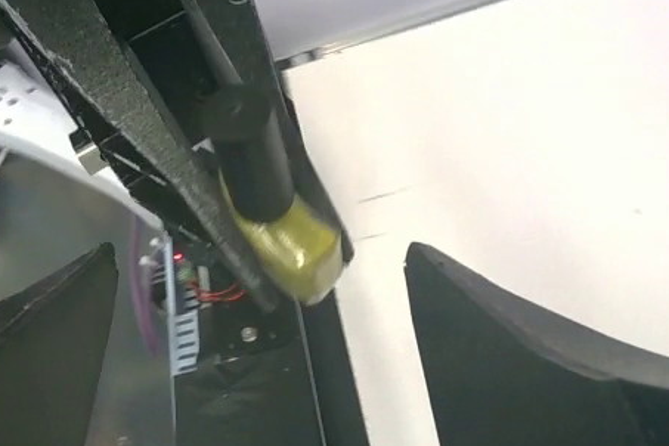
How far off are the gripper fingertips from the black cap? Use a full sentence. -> The straight-line distance between the gripper tips and the black cap is 4.7 centimetres.
